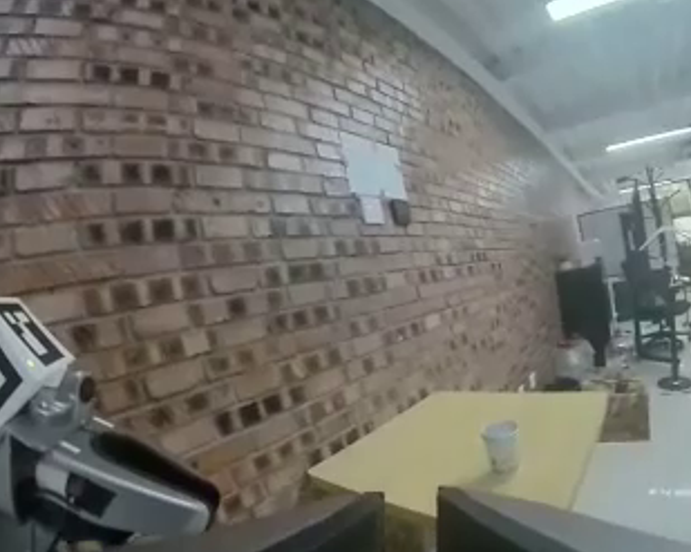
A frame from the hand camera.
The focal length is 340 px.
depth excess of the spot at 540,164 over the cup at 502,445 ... 235 centimetres
